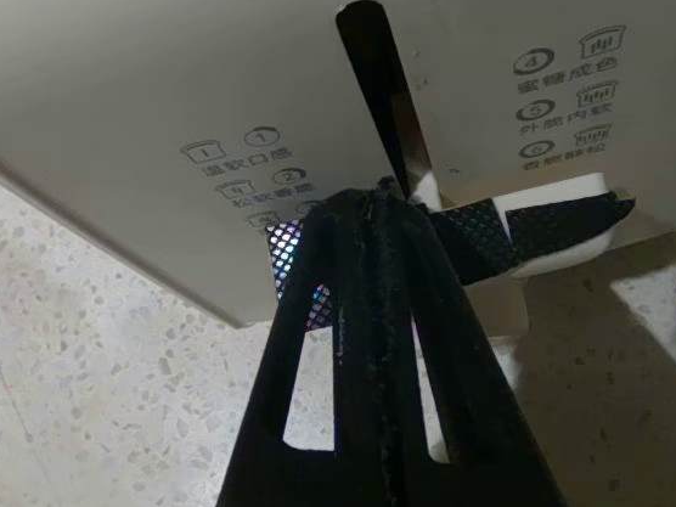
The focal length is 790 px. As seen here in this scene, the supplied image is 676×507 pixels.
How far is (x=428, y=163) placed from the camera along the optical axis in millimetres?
126

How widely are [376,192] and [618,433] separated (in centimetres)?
12.4

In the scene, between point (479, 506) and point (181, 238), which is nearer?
point (479, 506)

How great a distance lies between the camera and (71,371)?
9.64 inches

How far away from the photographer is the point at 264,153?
0.11 m

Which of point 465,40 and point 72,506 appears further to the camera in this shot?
point 72,506

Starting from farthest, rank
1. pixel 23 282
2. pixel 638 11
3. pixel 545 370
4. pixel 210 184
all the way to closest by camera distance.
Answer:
pixel 23 282 > pixel 545 370 > pixel 210 184 > pixel 638 11

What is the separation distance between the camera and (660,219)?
0.570ft

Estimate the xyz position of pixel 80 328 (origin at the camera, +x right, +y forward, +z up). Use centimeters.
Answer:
(-8.3, 24.7, -2.4)

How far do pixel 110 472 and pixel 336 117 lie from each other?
0.558 ft

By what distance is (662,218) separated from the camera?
174 mm

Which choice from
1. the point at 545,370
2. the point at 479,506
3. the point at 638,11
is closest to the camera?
the point at 479,506

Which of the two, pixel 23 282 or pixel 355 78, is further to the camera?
pixel 23 282

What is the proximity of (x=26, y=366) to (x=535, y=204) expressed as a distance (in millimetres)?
179

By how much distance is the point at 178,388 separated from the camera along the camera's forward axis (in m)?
0.24

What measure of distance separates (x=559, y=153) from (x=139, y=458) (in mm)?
163

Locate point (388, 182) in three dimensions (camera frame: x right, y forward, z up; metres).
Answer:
(0.008, 0.125, 0.011)

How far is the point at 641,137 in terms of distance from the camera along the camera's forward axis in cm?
13.0

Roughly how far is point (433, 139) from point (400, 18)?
0.096ft

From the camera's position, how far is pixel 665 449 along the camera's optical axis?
20.8 cm

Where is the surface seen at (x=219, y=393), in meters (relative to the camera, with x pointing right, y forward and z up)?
(-0.036, 0.234, -0.042)

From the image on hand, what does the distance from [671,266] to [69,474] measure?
7.35 inches

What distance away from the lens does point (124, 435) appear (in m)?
0.24
